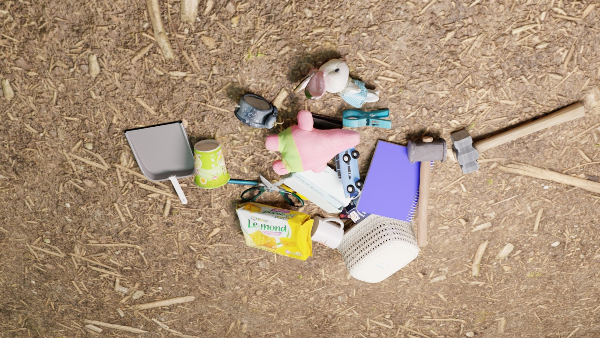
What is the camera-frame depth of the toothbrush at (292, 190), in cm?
126.6
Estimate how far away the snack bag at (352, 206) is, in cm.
128.4
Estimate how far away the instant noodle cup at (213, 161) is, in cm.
116.4
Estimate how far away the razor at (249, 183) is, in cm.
125.1
